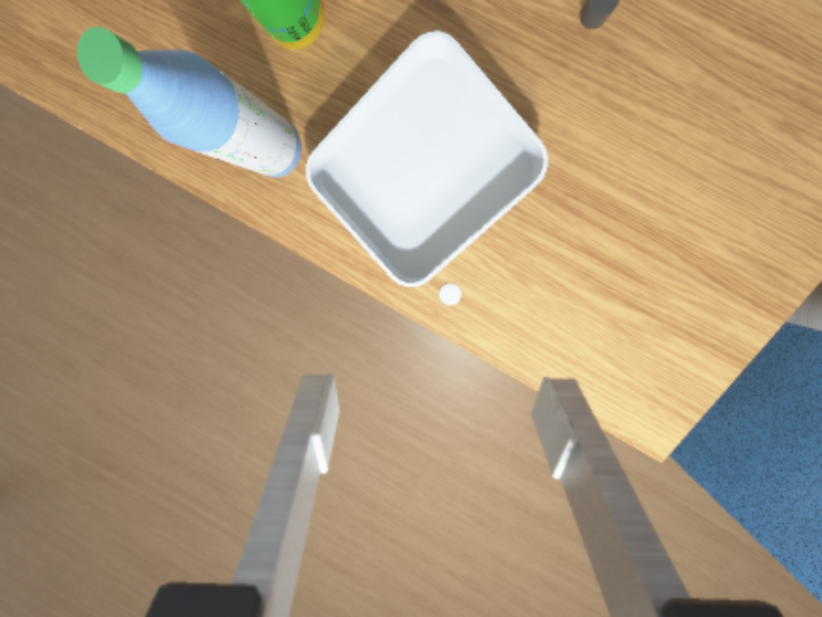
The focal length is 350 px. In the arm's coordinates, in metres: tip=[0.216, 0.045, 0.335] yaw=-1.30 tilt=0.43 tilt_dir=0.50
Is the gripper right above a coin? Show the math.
Coin: pixel (449, 293)
Spot straight below the gripper: (441, 279)
Offset right in the image ≈ 0.010 m
Offset up in the image ≈ -0.017 m
Image right, in the arm's axes = (cos(yaw), sin(yaw)) = (cos(-1.30), sin(-1.30)) = (0.267, -0.964)
Image up, in the arm's axes = (-sin(yaw), cos(yaw)) = (0.964, 0.267)
Move = offset right × image right + offset up × image up = 0.010 × (0.267, -0.964) + (-0.017) × (0.964, 0.267) = (-0.014, -0.014) m
Target = tip + move = (0.216, 0.045) + (-0.014, -0.014) = (0.202, 0.031) m
Length of the move = √((-0.014)² + (-0.014)²) = 0.01980 m
Lined up (within 0.02 m)? 0.01980 < 0.02, so yes
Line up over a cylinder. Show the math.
Cylinder: pixel (600, 4)
Spot straight below the gripper: (441, 279)
Offset right in the image ≈ 0.139 m
Offset up in the image ≈ 0.264 m
Image right, in the arm's axes = (cos(yaw), sin(yaw)) = (cos(-1.30), sin(-1.30)) = (0.267, -0.964)
Image up, in the arm's axes = (-sin(yaw), cos(yaw)) = (0.964, 0.267)
Move = offset right × image right + offset up × image up = 0.139 × (0.267, -0.964) + 0.264 × (0.964, 0.267) = (0.292, -0.064) m
Target = tip + move = (0.216, 0.045) + (0.292, -0.064) = (0.508, -0.019) m
Length of the move = √(0.292² + (-0.064)²) = 0.299 m
Lined up before moving (within 0.02 m)? 0.299 ≥ 0.02, so no
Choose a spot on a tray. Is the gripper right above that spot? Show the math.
Tray: pixel (427, 161)
Spot straight below the gripper: (441, 279)
Offset right in the image ≈ -0.021 m
Offset up in the image ≈ 0.131 m
Image right, in the arm's axes = (cos(yaw), sin(yaw)) = (cos(-1.30), sin(-1.30)) = (0.267, -0.964)
Image up, in the arm's axes = (-sin(yaw), cos(yaw)) = (0.964, 0.267)
Move = offset right × image right + offset up × image up = -0.021 × (0.267, -0.964) + 0.131 × (0.964, 0.267) = (0.121, 0.055) m
Target = tip + move = (0.216, 0.045) + (0.121, 0.055) = (0.337, 0.100) m
Length of the move = √(0.121² + 0.055²) = 0.133 m
Lined up (within 0.02 m)? 0.133 ≥ 0.02, so no
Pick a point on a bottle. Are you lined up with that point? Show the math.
Bottle: pixel (193, 102)
Spot straight below the gripper: (441, 279)
Offset right in the image ≈ -0.179 m
Offset up in the image ≈ 0.141 m
Image right, in the arm's axes = (cos(yaw), sin(yaw)) = (cos(-1.30), sin(-1.30)) = (0.267, -0.964)
Image up, in the arm's axes = (-sin(yaw), cos(yaw)) = (0.964, 0.267)
Move = offset right × image right + offset up × image up = -0.179 × (0.267, -0.964) + 0.141 × (0.964, 0.267) = (0.088, 0.210) m
Target = tip + move = (0.216, 0.045) + (0.088, 0.210) = (0.304, 0.255) m
Length of the move = √(0.088² + 0.210²) = 0.228 m
Lined up (within 0.02 m)? 0.228 ≥ 0.02, so no
